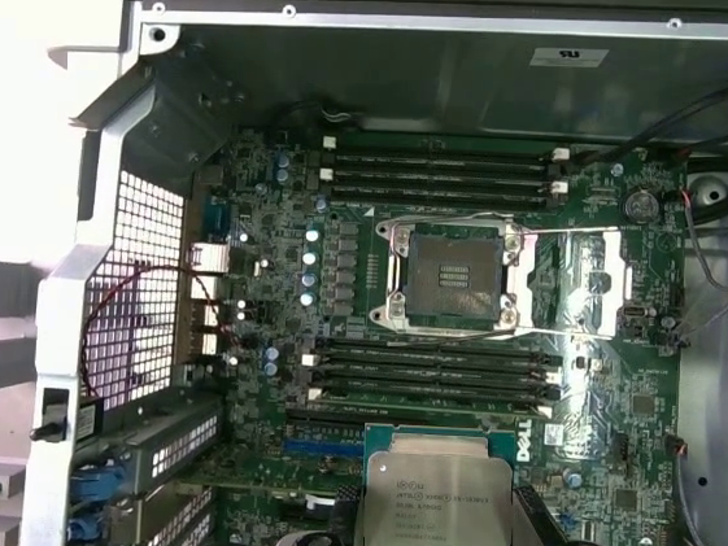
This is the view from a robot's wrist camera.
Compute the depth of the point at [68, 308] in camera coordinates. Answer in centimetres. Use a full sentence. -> In camera coordinates, the point at [68, 308] has a depth of 18.8 cm.
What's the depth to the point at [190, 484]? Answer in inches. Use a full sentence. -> Along the camera's viewing axis, the point at [190, 484] is 10.3 in out.
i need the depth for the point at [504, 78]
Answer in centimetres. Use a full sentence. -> The point at [504, 78] has a depth from the camera of 23.6 cm.
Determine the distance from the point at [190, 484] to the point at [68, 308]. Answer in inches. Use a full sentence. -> The point at [190, 484] and the point at [68, 308] sit about 4.8 in from each other.
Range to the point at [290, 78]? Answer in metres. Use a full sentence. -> In camera coordinates, the point at [290, 78] has a depth of 0.249 m.
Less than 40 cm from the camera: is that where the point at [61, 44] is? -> yes
